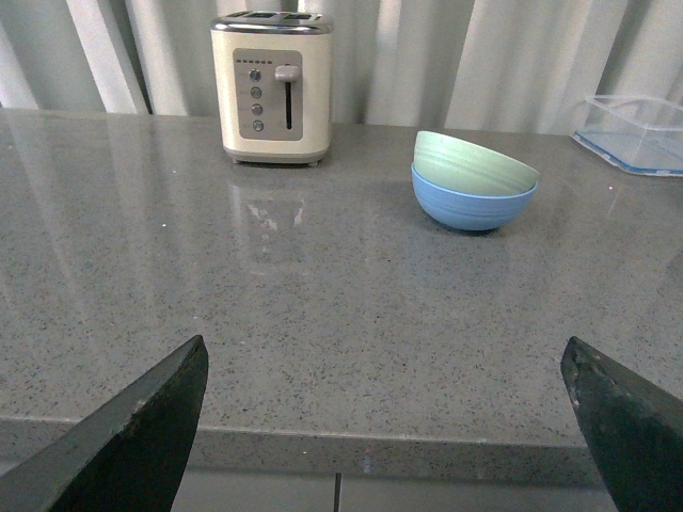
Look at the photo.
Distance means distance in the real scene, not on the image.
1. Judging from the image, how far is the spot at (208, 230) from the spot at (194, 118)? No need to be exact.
About 484mm.
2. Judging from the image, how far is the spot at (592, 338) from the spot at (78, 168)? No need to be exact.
About 657mm.
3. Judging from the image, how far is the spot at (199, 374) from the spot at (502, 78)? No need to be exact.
About 844mm.
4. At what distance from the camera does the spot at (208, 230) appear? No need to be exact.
About 454mm.
